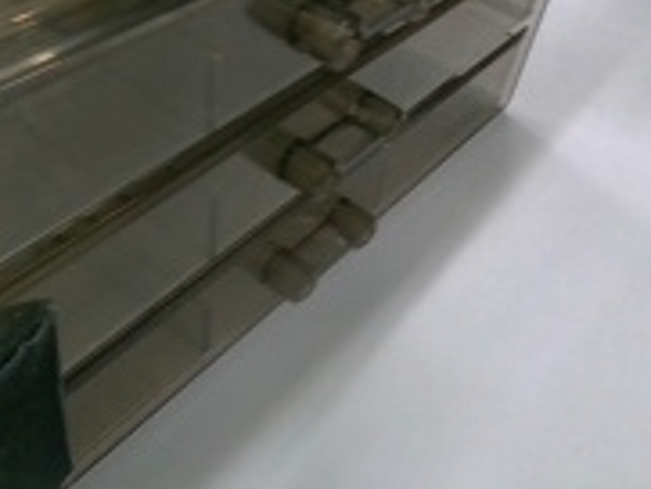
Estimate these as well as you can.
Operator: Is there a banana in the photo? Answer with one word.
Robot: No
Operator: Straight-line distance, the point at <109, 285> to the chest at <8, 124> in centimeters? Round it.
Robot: 5 cm
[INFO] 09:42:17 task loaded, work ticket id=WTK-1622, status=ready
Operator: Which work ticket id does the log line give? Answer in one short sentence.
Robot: The work ticket id is WTK-1622.
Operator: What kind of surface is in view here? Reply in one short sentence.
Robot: It is a plain, smooth white surface.
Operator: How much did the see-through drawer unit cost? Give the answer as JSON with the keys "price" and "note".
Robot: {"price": null, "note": "The price can't be told from the photo."}
